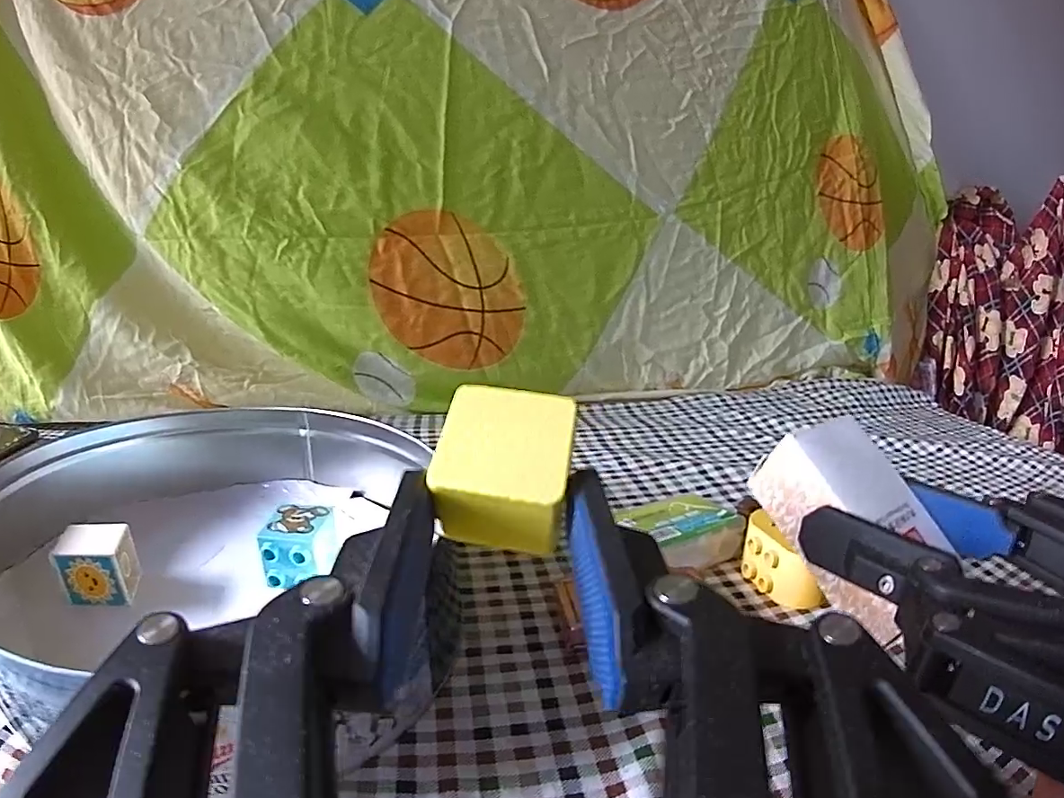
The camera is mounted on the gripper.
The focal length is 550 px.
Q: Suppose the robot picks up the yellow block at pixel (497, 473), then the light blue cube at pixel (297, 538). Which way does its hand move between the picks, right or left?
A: Left
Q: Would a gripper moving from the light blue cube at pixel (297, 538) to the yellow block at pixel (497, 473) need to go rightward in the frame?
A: Yes
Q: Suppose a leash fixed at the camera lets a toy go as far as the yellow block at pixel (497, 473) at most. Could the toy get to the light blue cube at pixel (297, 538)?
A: No
